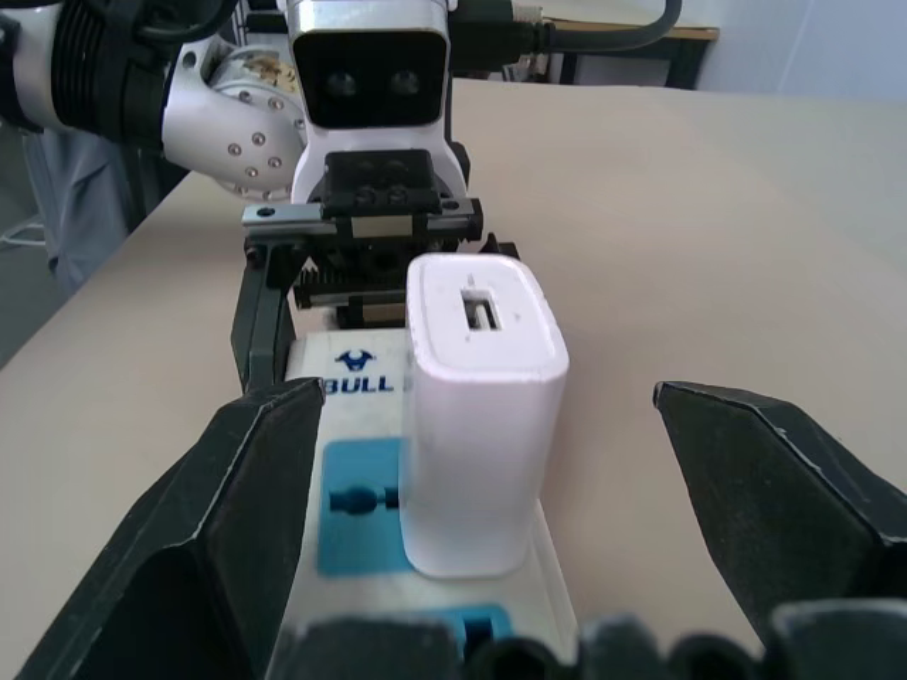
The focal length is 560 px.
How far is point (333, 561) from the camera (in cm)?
9.7
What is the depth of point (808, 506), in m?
0.065
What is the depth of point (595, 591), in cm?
12.4
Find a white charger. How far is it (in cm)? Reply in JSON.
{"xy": [489, 361], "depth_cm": 7.8}
